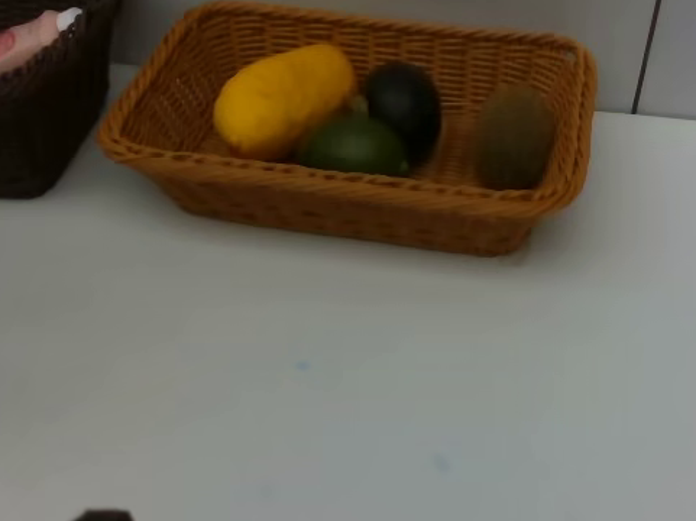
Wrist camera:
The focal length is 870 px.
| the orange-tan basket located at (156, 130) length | 11.7 in |
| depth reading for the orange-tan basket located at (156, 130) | 22.8 in |
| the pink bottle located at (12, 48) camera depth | 24.0 in |
